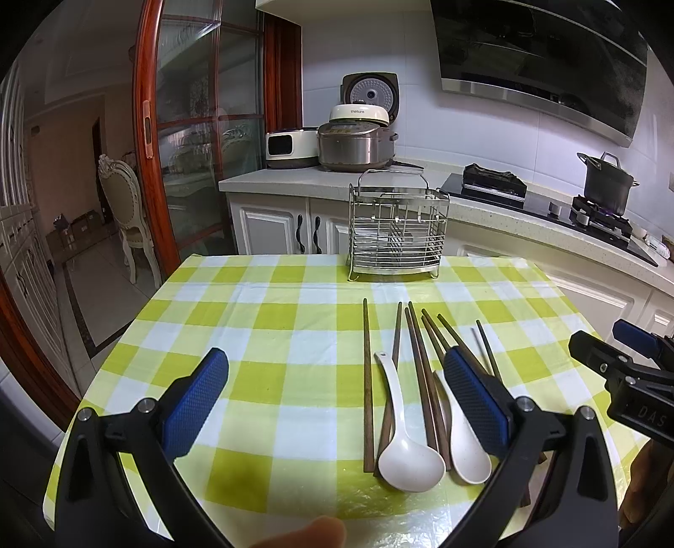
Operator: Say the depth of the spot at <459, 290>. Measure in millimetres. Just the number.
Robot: 411
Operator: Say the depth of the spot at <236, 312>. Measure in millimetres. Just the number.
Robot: 365
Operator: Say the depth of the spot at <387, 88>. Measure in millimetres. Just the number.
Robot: 888
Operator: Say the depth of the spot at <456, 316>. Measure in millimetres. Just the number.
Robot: 353
